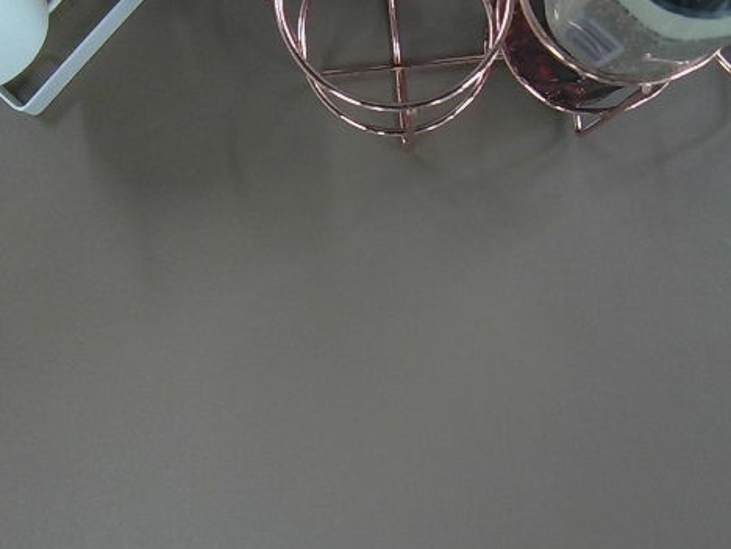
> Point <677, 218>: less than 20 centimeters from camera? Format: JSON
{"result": false}
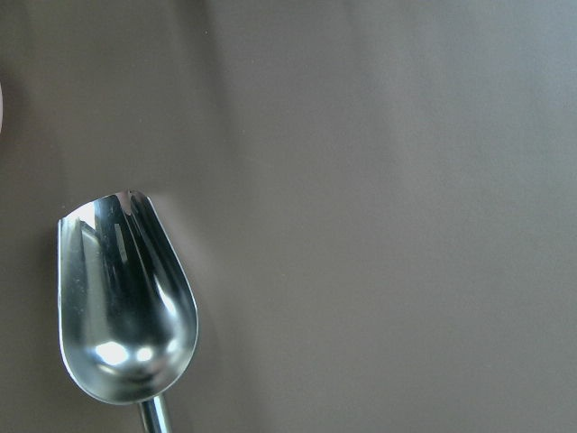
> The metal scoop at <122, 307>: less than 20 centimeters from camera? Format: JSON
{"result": false}
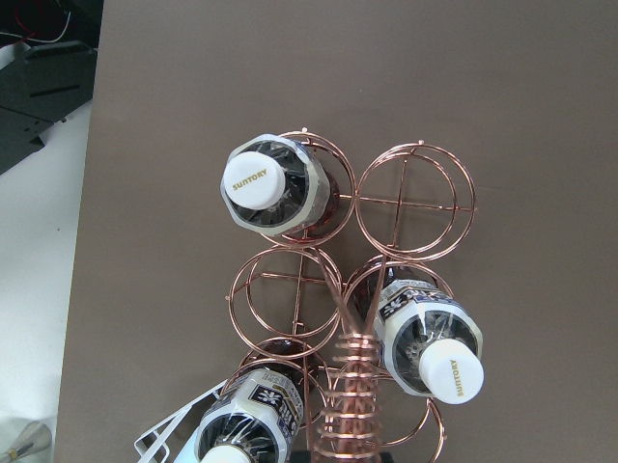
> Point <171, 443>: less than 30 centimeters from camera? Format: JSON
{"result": false}
